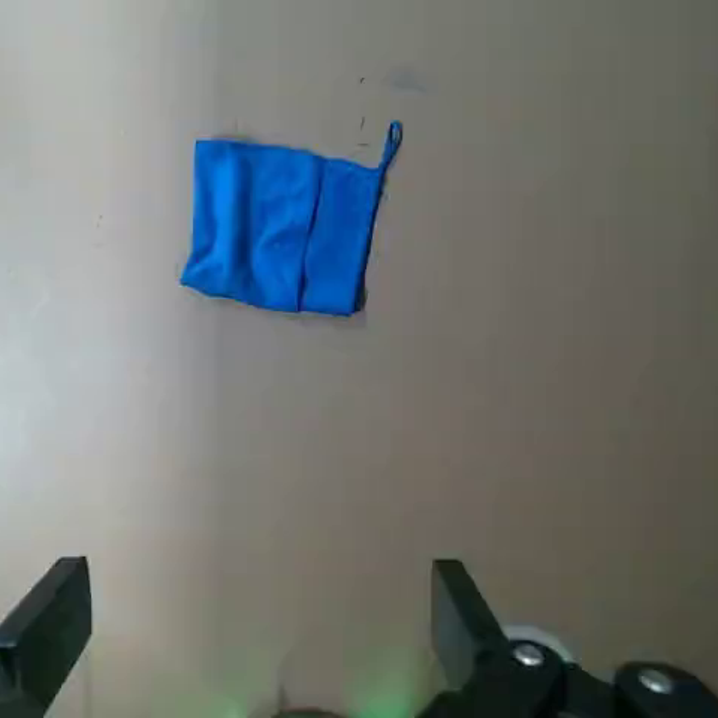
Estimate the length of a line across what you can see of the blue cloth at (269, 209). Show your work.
Actual span ≈ 17.0 cm
Edges: (194, 201), (373, 220)
Apparent span = √((373 − 194)² + (220 − 201)²) = 180 px
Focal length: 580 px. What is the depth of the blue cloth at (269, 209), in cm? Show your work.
Depth = focal length × actual span / apparent span = 580 × 17.0 / 180 = 54.8 cm
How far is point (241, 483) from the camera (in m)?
0.60
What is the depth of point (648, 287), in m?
0.56
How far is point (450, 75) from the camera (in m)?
0.53
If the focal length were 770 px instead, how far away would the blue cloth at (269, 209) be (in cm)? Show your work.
Depth = focal length × actual span / apparent span = 770 × 17.0 / 180 = 72.7 cm
